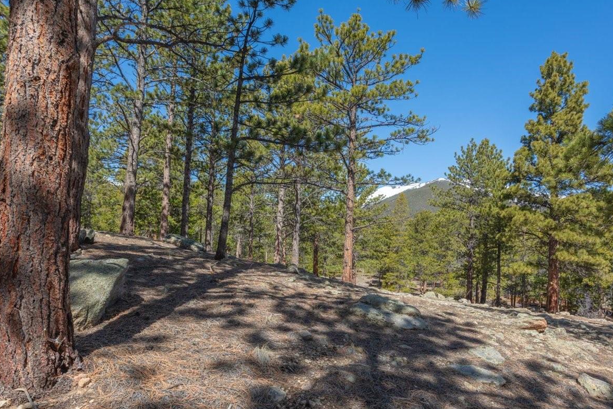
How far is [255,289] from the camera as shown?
5.30m

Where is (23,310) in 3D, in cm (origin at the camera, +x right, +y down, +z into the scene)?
(-187, 73, 229)

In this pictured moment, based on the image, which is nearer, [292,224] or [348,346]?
[348,346]

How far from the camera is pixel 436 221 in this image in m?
21.1

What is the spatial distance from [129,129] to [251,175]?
3.74 meters

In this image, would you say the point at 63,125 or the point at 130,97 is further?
the point at 130,97

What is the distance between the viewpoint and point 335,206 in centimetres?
1781

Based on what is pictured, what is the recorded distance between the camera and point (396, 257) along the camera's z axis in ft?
93.6

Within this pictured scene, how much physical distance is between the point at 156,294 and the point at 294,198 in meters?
13.1

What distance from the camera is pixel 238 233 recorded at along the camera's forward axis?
25114 millimetres

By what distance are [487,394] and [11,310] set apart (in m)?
3.95

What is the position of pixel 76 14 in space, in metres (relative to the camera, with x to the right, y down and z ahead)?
(-1.63, -1.35, 2.64)

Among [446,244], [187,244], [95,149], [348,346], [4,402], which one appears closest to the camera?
[4,402]

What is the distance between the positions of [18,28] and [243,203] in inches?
802

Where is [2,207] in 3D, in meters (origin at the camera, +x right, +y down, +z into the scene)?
(-2.00, 0.05, 2.37)

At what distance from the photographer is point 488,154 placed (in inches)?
683

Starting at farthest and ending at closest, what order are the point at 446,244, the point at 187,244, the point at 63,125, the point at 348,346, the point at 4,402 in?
the point at 446,244, the point at 187,244, the point at 348,346, the point at 63,125, the point at 4,402

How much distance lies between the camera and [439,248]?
1114 inches

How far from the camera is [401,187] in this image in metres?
13.9

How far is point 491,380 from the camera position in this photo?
116 inches

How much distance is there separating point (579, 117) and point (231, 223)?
867 inches

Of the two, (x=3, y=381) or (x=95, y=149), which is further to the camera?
(x=95, y=149)

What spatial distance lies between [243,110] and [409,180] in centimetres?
695
